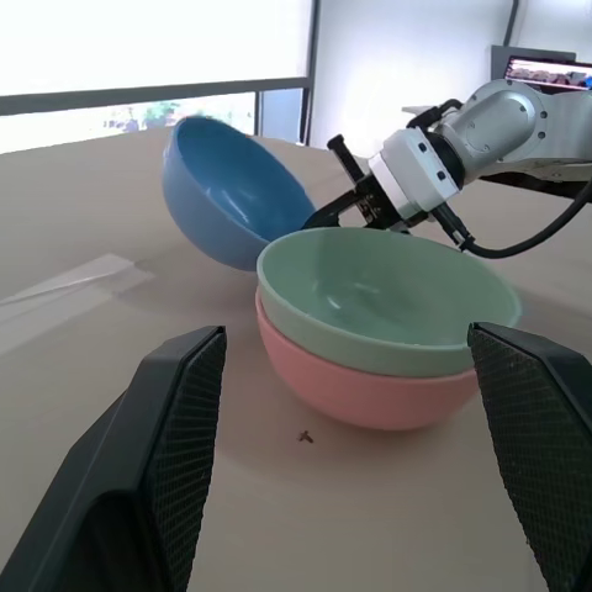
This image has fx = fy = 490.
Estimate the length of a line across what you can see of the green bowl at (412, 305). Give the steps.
True size ~ 13.0 cm
Edges: (261, 287), (518, 319)
Size in the image = sqrt((518 - 261)**2 + (319 - 287)**2) = 259 px
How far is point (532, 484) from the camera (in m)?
0.076
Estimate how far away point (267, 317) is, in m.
0.238
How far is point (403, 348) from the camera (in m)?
0.198
